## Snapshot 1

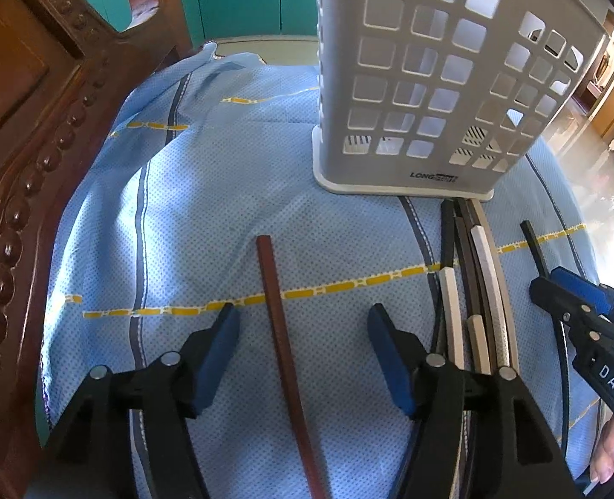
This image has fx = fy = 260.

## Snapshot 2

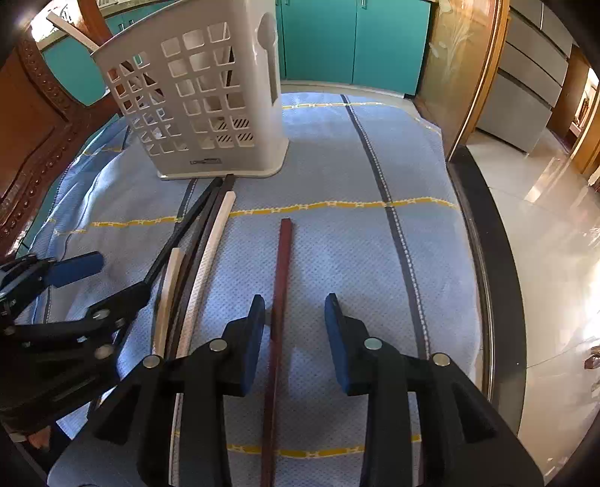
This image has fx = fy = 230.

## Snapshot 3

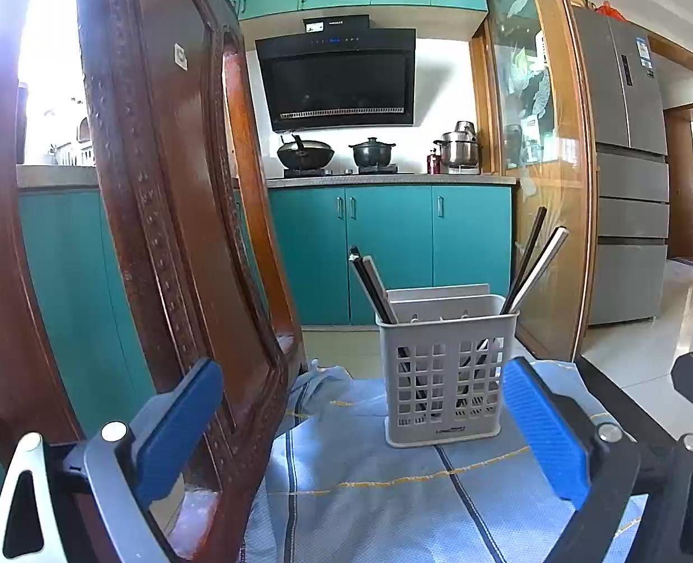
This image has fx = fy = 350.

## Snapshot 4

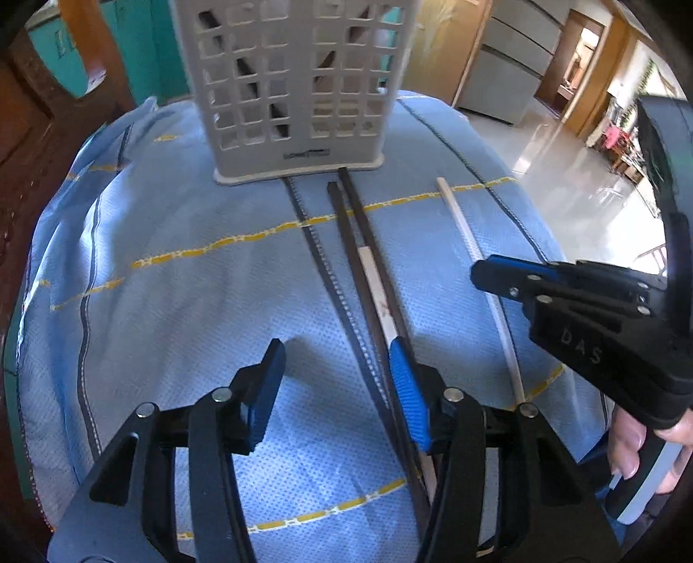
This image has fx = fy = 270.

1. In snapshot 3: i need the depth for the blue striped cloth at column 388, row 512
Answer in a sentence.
The estimated depth of the blue striped cloth at column 388, row 512 from the camera is 26.2 centimetres.
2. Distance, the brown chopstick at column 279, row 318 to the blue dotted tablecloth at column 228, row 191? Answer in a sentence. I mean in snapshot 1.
Going straight from the brown chopstick at column 279, row 318 to the blue dotted tablecloth at column 228, row 191 covers 8.0 centimetres.
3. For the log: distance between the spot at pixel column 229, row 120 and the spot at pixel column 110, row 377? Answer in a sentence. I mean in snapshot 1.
The vector from the spot at pixel column 229, row 120 to the spot at pixel column 110, row 377 has a length of 17.4 centimetres.
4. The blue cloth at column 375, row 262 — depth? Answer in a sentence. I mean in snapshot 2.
Relative to the camera, the blue cloth at column 375, row 262 sits at a depth of 14.0 centimetres.
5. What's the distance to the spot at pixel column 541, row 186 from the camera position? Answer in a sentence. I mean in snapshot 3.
The camera is separated from the spot at pixel column 541, row 186 by 129.5 centimetres.
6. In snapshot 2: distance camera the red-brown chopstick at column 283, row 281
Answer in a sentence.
The red-brown chopstick at column 283, row 281 sits 13.8 centimetres from the camera.
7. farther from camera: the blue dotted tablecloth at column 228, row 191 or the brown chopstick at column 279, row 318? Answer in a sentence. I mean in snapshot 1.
Between the blue dotted tablecloth at column 228, row 191 and the brown chopstick at column 279, row 318, the greater distance from the camera belongs to the blue dotted tablecloth.
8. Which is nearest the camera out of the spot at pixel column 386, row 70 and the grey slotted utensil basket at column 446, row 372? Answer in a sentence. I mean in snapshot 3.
Out of the spot at pixel column 386, row 70 and the grey slotted utensil basket at column 446, row 372, closest to the camera is the grey slotted utensil basket at column 446, row 372.
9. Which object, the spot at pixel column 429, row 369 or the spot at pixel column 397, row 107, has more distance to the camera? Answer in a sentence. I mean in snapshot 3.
Out of the spot at pixel column 429, row 369 and the spot at pixel column 397, row 107, the one further from the camera is the spot at pixel column 397, row 107.
